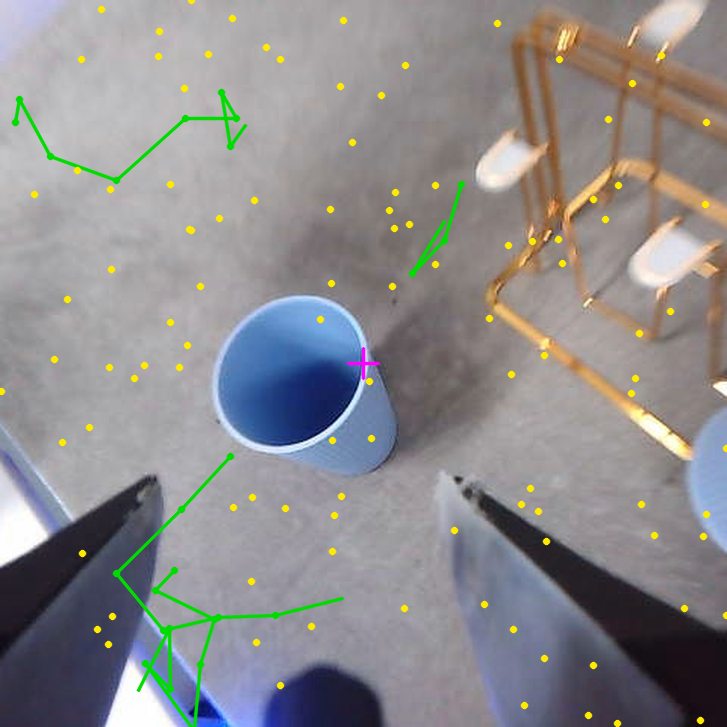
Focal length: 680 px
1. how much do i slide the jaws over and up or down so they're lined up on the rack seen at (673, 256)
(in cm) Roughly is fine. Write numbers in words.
Right: thirteen centimetres, up: two centimetres
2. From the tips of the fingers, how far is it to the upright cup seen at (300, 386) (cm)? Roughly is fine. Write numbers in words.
Twenty-eight centimetres
